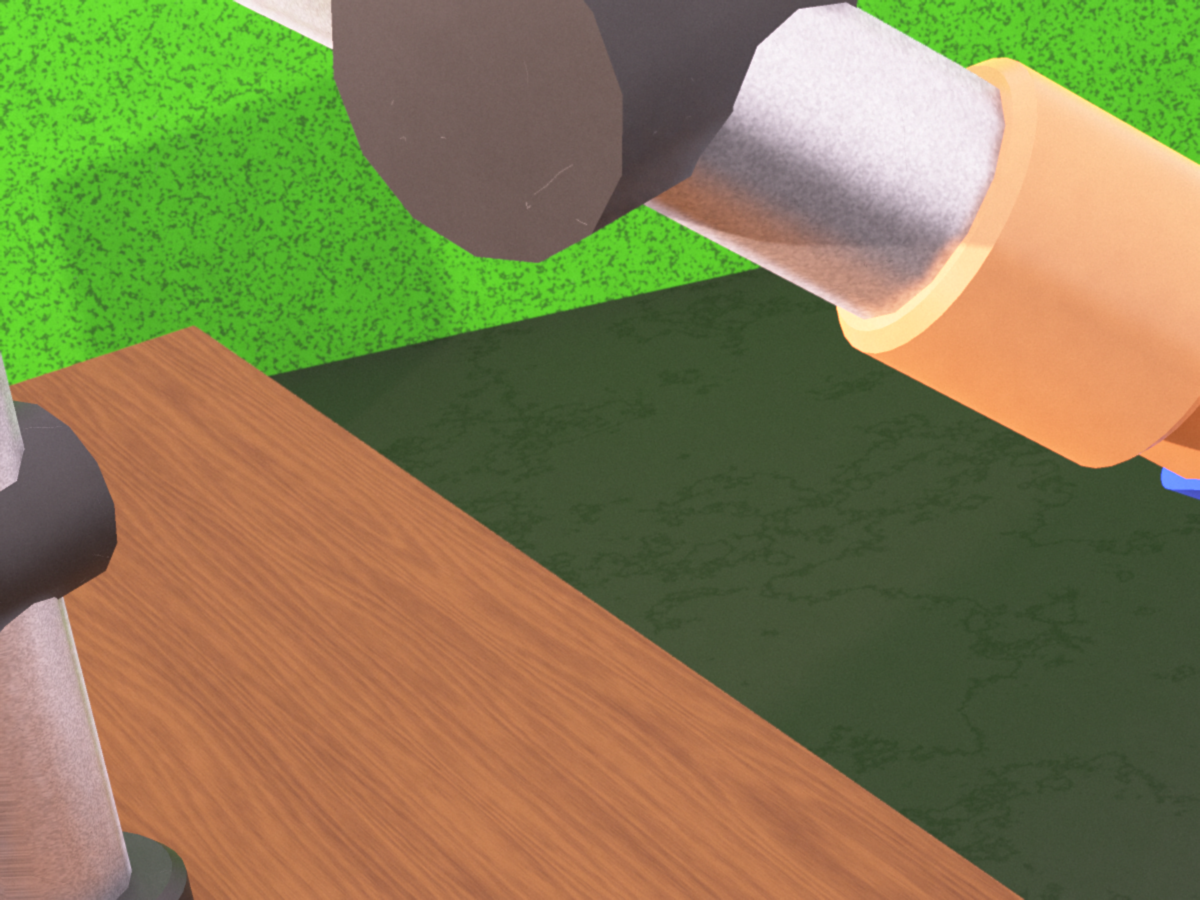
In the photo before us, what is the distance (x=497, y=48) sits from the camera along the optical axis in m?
0.552

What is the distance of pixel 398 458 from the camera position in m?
3.541

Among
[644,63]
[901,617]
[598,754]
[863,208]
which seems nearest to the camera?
[644,63]

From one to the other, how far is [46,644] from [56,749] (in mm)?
35

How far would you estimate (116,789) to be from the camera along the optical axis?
122.2 centimetres

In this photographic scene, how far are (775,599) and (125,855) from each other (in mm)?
2024

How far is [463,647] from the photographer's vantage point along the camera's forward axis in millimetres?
1283

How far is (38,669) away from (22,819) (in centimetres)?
5.0

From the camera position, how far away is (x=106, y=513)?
104.0 centimetres

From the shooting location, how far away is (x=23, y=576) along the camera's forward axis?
3.339 feet

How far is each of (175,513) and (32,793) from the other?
41.1 cm

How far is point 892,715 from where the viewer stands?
284.3 centimetres

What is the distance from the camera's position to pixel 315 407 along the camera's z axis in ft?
12.190

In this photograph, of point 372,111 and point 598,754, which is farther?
point 598,754

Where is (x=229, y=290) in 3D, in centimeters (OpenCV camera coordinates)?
(-41.7, -18.0, 378.6)

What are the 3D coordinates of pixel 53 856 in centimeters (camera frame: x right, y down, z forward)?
(-17.2, 12.8, 105.6)

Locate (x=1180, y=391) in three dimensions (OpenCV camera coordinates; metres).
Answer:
(0.104, -0.010, 0.601)

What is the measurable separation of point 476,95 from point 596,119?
25 millimetres

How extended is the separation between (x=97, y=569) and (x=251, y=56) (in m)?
2.693

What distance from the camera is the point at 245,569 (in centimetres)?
138.4

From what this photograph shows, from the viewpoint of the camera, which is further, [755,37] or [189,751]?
[189,751]

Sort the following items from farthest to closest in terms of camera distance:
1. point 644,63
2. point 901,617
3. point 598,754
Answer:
1. point 901,617
2. point 598,754
3. point 644,63

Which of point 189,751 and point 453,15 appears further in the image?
point 189,751
